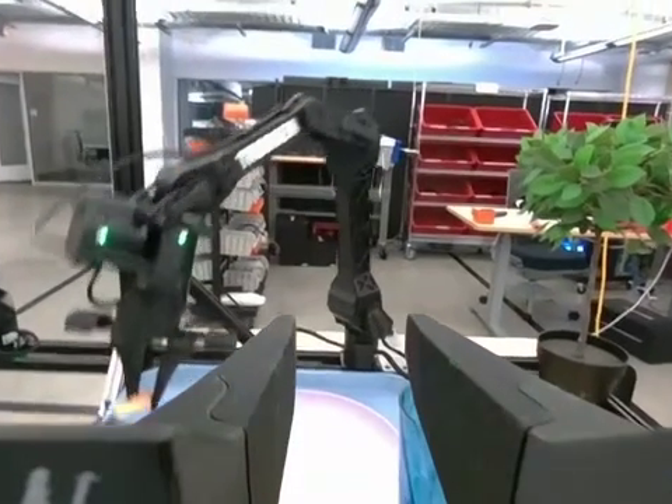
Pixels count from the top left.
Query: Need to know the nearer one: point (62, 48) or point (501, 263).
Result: That would be point (501, 263).
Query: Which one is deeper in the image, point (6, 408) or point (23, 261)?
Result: It's point (23, 261).
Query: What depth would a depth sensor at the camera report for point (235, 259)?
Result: I'd estimate 307 cm.
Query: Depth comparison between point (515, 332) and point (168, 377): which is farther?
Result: I think point (515, 332).
